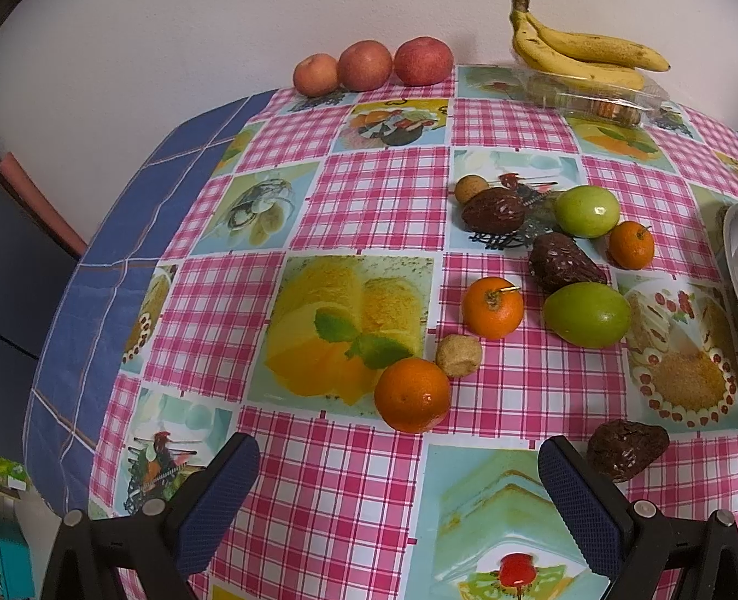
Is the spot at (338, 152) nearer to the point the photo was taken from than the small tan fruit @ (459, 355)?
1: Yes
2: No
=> 2
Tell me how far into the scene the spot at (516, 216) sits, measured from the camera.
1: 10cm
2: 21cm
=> 2
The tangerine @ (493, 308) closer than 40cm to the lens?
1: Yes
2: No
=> 1
